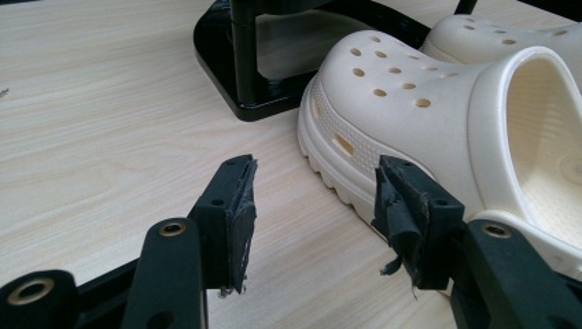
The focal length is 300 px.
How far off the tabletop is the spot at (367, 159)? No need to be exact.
40 mm
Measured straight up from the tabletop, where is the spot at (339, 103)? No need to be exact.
55 mm
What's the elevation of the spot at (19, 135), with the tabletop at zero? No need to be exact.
0 mm
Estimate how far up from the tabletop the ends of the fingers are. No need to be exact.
72 mm
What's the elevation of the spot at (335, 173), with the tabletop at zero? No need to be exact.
19 mm
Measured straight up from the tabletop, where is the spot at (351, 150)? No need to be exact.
38 mm
